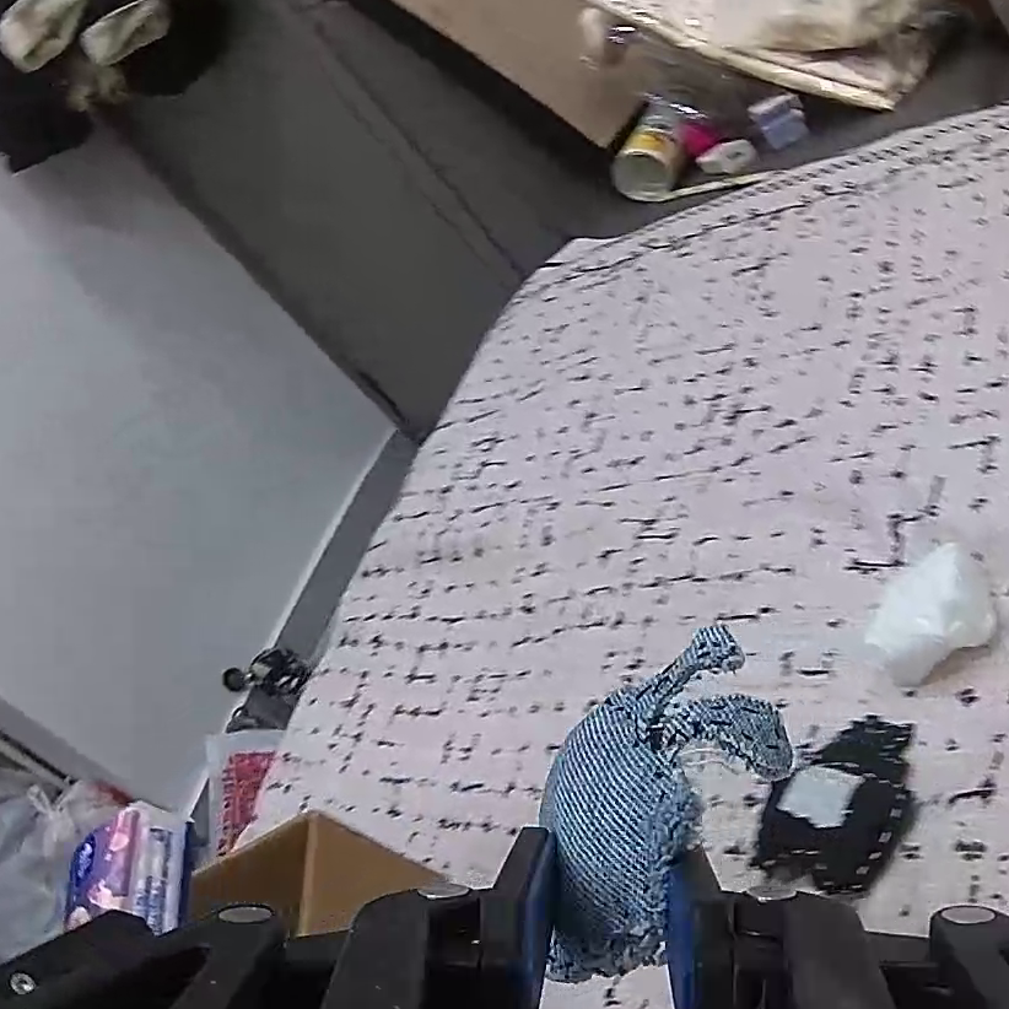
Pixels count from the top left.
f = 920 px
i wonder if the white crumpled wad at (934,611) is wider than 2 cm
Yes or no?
yes

